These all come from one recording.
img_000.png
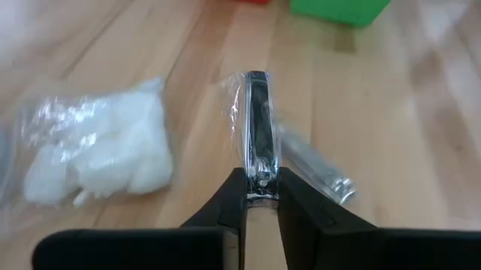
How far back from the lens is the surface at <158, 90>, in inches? Approximately 6.8 in
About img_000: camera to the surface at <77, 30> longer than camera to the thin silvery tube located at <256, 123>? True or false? True
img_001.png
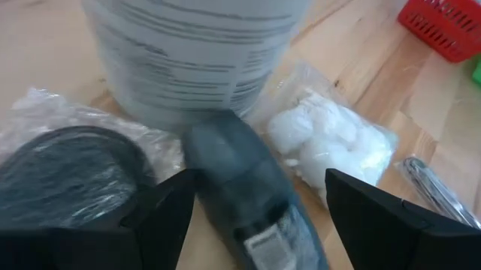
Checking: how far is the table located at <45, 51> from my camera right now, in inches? Approximately 6.0 in
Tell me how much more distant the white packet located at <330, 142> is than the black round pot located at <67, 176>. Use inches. Approximately 1.5 in
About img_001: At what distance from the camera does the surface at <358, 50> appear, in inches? Approximately 9.9 in
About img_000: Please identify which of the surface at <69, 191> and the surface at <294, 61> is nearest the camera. The surface at <69, 191>
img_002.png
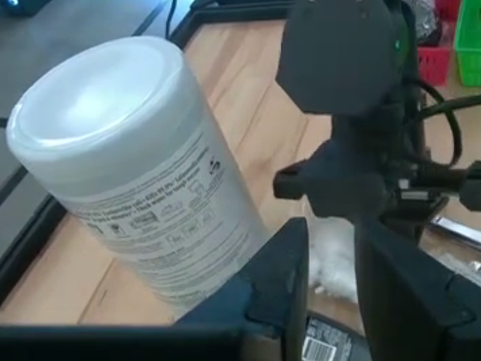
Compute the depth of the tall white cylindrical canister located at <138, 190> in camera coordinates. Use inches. Approximately 9.5 in
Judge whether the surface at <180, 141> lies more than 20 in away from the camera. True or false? False
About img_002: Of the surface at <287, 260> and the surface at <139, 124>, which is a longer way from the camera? The surface at <139, 124>
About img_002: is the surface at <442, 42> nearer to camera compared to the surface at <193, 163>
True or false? False
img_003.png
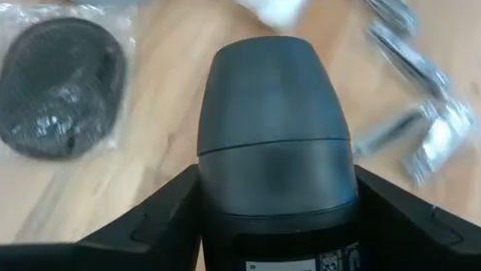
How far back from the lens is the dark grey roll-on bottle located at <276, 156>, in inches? Approximately 3.0 in
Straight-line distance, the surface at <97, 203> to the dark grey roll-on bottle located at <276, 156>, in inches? Approximately 6.3 in
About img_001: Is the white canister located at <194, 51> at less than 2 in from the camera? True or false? False
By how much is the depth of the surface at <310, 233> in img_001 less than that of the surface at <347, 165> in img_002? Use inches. 5.3 in
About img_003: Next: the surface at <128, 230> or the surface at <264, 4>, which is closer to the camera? The surface at <128, 230>
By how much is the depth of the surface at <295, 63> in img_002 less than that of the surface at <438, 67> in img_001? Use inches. 2.3 in
